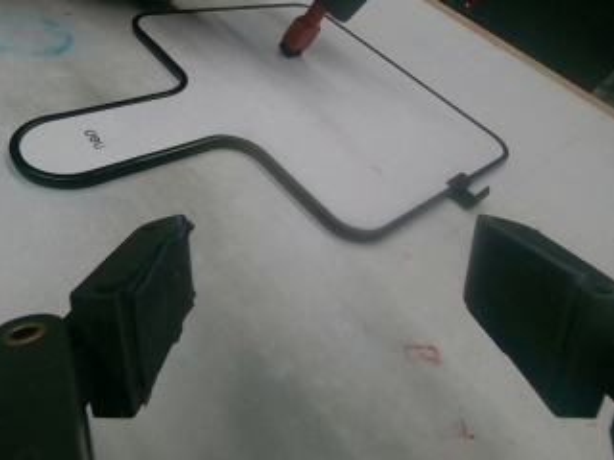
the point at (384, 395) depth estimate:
137 millimetres
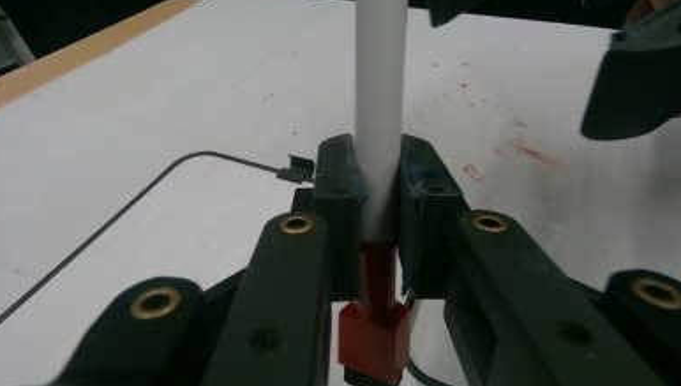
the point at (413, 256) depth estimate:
85 millimetres
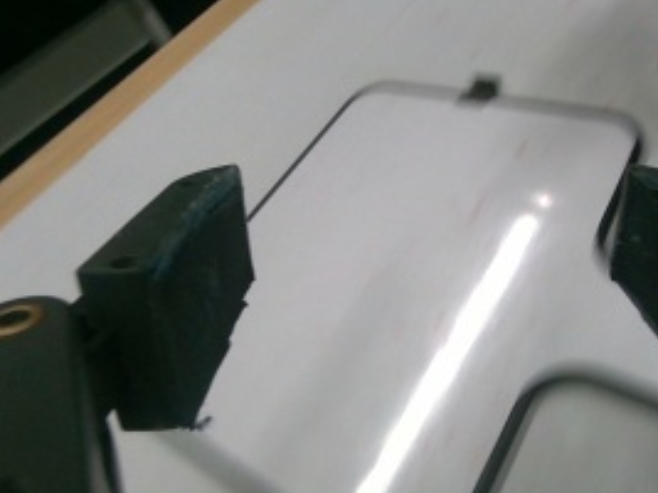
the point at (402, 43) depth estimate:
334 millimetres
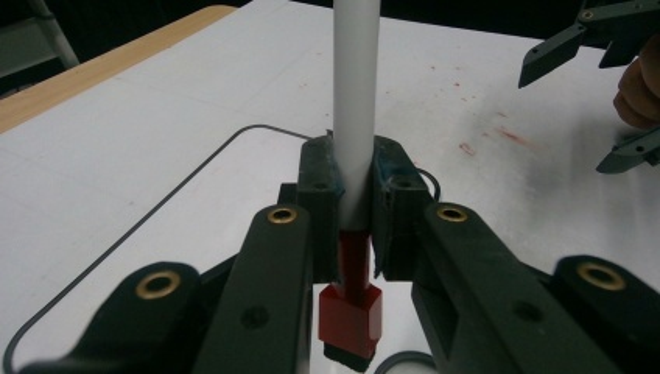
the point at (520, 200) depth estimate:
225 millimetres
